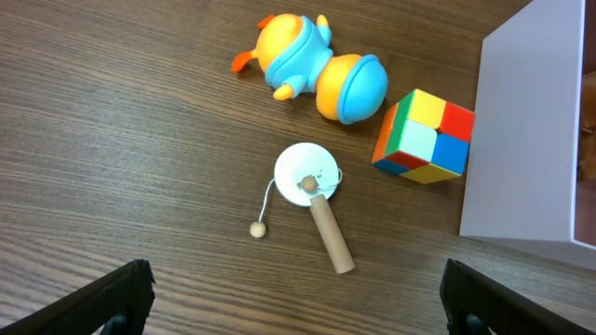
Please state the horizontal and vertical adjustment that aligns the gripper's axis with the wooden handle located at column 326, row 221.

right: 21 millimetres / down: 61 millimetres

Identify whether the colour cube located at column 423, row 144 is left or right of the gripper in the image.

right

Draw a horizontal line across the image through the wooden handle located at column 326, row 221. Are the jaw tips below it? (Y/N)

Y

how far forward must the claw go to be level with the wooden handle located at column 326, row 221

112 millimetres

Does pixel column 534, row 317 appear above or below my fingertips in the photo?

below

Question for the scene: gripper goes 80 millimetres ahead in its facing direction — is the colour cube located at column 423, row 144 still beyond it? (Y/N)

Y

